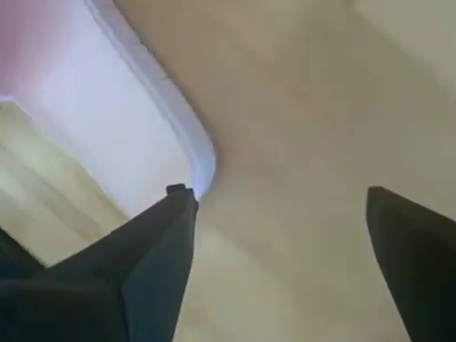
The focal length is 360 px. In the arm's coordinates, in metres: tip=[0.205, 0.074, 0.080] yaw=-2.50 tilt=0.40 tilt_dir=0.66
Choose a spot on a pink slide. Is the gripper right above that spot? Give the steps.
Pink slide: at (37, 48)
Going straight down, the gripper lands at: (347, 117)
Error right in the picture ≈ -0.188 m
Error up in the picture ≈ 0.031 m
Picture right, in the arm's axes = (cos(yaw), sin(yaw)) = (cos(-2.50), sin(-2.50)) = (-0.801, -0.598)
Picture up, in the arm's axes = (-sin(yaw), cos(yaw)) = (0.598, -0.801)
Move = error right × picture right + error up × picture up = -0.188 × (-0.801, -0.598) + 0.031 × (0.598, -0.801) = (0.169, 0.088) m
Target = tip + move = (0.205, 0.074) + (0.169, 0.088) = (0.374, 0.162) m
Length of the move = √(0.169² + 0.088²) = 0.191 m
Lined up (within 0.02 m)? 0.191 ≥ 0.02, so no
